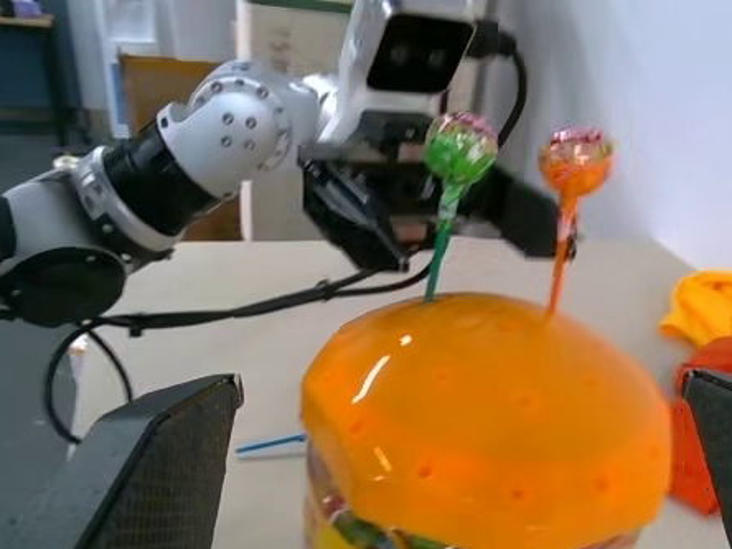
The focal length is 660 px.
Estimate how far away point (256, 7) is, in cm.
104.9
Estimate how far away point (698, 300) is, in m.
0.744
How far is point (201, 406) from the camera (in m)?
0.086
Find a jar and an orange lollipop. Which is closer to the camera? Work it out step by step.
Jar: pixel (487, 455), depth ≈ 20.6 cm
Orange lollipop: pixel (579, 157), depth ≈ 23.4 cm
Comparison: 20.6 < 23.4
Closer: jar
